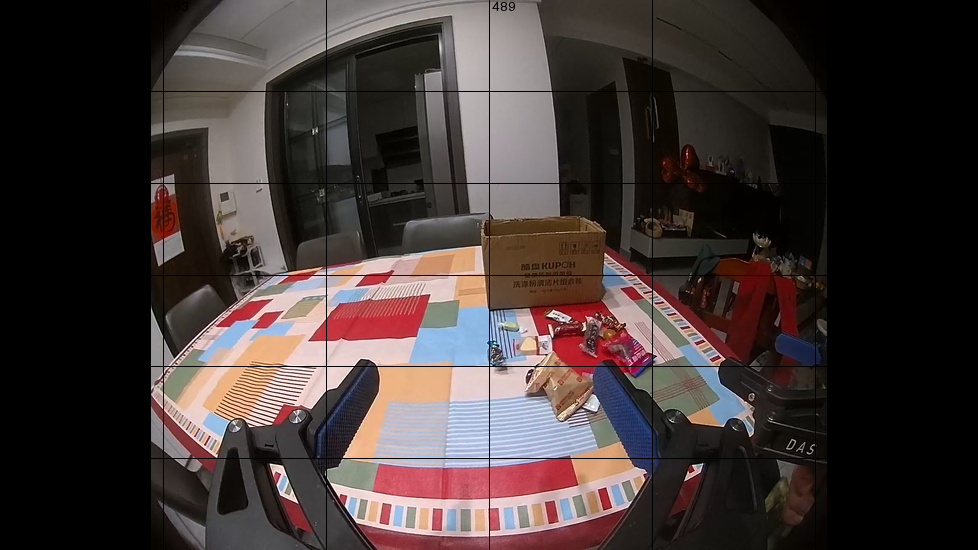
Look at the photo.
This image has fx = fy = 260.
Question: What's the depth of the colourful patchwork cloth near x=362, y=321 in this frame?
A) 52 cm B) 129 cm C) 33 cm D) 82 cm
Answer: A)

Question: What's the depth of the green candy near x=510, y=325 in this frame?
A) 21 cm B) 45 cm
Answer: B)

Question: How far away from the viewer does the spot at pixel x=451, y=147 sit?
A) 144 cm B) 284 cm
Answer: A)

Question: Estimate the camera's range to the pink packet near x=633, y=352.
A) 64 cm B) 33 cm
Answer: B)

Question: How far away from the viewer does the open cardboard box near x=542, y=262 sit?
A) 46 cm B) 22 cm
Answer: A)

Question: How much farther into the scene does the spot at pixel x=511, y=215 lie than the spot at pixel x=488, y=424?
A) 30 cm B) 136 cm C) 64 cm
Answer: B)

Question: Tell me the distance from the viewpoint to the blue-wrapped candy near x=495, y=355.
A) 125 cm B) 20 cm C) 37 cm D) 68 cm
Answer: C)

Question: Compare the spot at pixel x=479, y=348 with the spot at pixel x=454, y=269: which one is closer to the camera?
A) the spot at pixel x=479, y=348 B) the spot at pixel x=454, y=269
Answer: A)

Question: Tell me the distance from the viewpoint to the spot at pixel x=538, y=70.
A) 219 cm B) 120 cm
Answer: B)

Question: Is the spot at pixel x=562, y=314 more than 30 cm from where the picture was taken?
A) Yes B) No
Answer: A)

